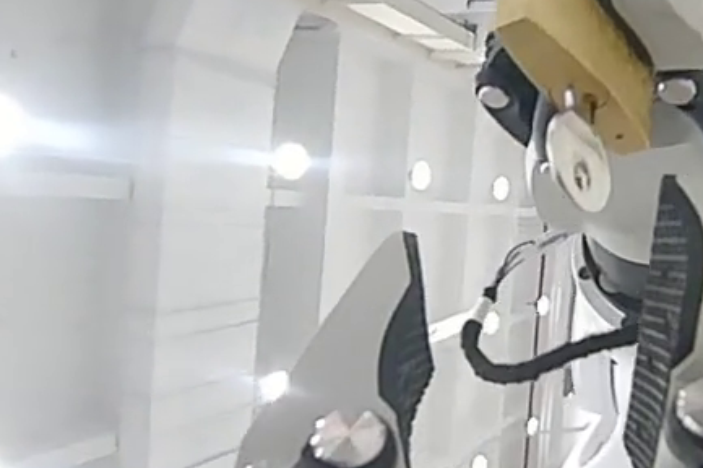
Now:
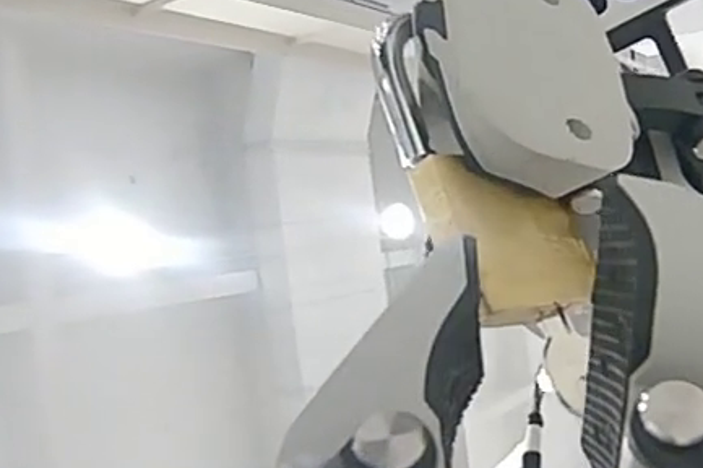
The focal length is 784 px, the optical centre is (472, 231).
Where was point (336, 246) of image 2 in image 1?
[222, 172]
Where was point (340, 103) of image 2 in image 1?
[255, 26]
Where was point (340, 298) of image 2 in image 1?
[217, 227]
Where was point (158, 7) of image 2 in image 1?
out of view
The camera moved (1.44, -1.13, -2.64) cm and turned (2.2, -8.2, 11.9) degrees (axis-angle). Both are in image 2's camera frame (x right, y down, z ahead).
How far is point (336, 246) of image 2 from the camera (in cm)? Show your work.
Same point in image 1: (222, 172)
Lens distortion: small
Without the rotation = (222, 172) rotated by (-2.2, 8.2, -11.9) degrees = (337, 243)
Disparity in y = 243 - 246 = -3 px, too small to triangulate
Depth by eye ≈ 418.5 cm
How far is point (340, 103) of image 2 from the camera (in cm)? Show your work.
Same point in image 1: (255, 26)
Lens distortion: small
Without the rotation = (255, 26) rotated by (-2.2, 8.2, -11.9) degrees = (340, 99)
Disparity in y = 99 - 103 = -4 px, too small to triangulate
Depth by eye ≈ 424.0 cm
